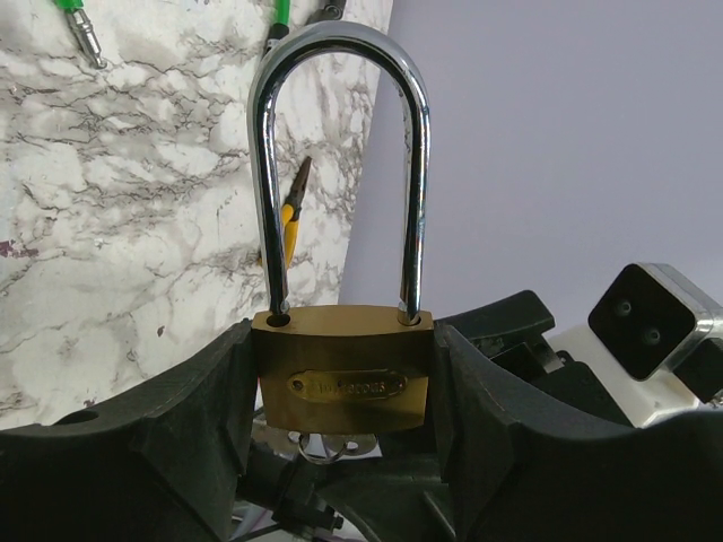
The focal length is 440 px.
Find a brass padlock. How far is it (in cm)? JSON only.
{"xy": [342, 369], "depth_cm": 13.5}
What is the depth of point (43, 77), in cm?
24.9
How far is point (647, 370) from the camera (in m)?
0.190
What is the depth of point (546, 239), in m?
0.734
